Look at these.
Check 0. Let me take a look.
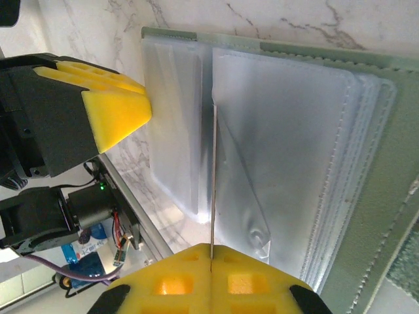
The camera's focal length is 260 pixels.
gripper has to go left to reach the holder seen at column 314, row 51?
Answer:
No.
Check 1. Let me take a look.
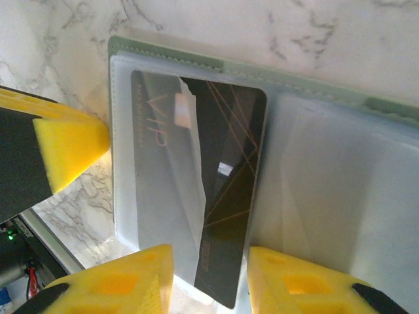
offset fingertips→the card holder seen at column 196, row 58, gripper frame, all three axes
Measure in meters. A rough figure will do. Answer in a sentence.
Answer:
I'd say 0.01 m to the left, 0.07 m up and 0.03 m forward.
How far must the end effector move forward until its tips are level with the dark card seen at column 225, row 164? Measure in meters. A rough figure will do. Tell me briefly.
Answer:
Around 0.01 m forward.
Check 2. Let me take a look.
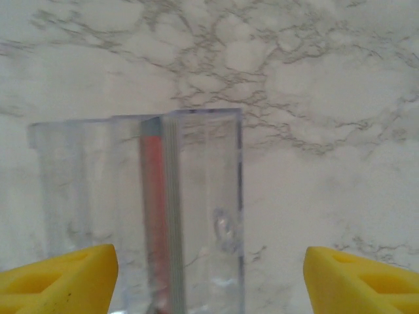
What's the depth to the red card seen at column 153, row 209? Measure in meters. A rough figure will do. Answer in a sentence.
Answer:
It's 0.19 m away.
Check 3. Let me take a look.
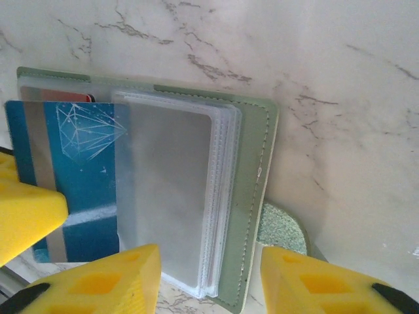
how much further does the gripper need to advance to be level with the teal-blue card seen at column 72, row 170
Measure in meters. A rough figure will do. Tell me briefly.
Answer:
Around 0.04 m to go.
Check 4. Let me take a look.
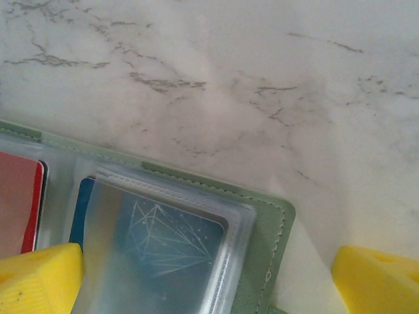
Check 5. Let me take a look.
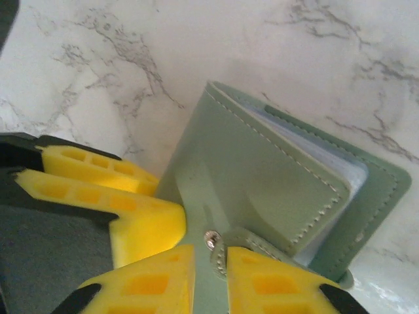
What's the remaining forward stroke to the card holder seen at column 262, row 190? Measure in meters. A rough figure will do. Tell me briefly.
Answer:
Roughly 0.01 m.
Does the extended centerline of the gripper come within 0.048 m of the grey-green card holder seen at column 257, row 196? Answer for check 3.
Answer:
Yes.
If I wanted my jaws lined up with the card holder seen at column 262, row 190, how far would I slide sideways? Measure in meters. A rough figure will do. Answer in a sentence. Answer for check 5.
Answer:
It's 0.02 m to the right.
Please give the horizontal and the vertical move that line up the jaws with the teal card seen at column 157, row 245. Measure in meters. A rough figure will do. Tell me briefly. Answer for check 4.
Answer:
Approximately 0.02 m to the left and 0.01 m up.
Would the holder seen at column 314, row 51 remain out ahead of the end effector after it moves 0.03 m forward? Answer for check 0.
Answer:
No.
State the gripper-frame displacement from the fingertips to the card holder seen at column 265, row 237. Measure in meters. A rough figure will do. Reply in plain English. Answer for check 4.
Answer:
0.02 m to the right, 0.01 m up and 0.00 m forward, gripper frame.
